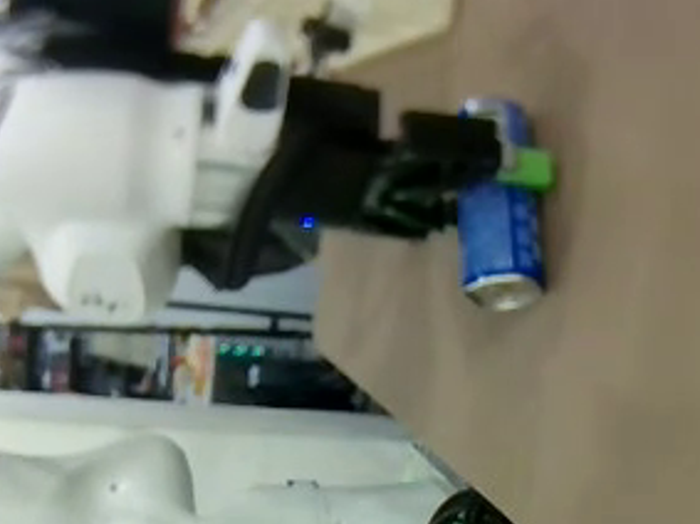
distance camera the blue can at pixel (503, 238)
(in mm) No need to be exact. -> approximately 568 mm
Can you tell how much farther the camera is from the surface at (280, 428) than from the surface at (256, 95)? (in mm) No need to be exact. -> approximately 1423 mm
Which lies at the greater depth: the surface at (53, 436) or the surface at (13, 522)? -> the surface at (53, 436)
